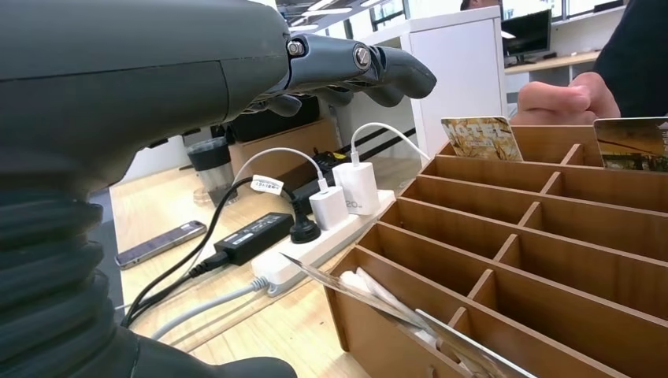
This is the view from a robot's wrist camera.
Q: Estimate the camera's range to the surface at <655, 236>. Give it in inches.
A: 6.2in.
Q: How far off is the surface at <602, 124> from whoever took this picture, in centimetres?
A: 17.5cm.
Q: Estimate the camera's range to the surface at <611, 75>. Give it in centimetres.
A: 52.2cm.
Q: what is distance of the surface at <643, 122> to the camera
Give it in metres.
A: 0.161m.
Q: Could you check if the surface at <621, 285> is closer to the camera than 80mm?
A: No.
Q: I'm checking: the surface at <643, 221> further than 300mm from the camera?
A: No.
